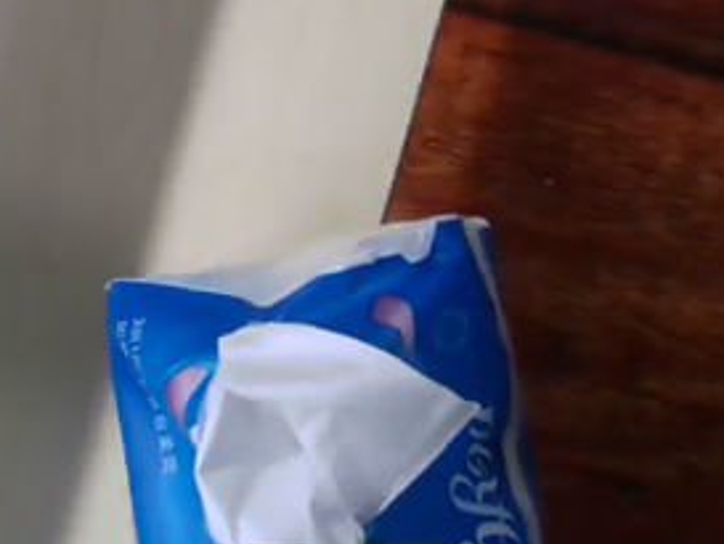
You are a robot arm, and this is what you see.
The z-distance from the camera to the surface at (83, 473) is 354 mm.
Between the surface at (80, 72) and the surface at (534, 380), the object deeper in the scene is the surface at (534, 380).
The surface at (35, 484) and the surface at (43, 173) sit about 91 mm from each other.
